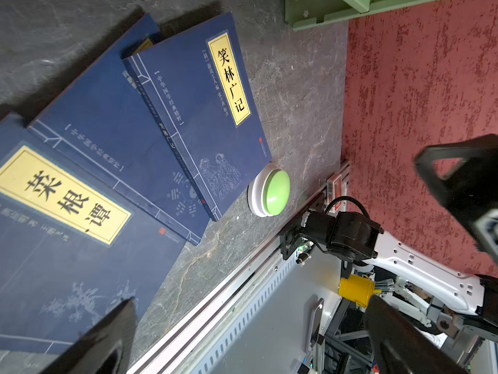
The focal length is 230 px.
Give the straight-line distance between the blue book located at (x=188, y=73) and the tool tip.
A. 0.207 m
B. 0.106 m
A.
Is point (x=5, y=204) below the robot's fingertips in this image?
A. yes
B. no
B.
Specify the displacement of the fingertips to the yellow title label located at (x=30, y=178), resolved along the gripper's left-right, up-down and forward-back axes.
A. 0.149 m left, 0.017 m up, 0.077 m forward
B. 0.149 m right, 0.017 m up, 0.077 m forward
A.
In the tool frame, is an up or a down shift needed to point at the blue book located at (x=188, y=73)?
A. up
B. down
A.
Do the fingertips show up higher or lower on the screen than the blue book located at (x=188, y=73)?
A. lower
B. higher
A.
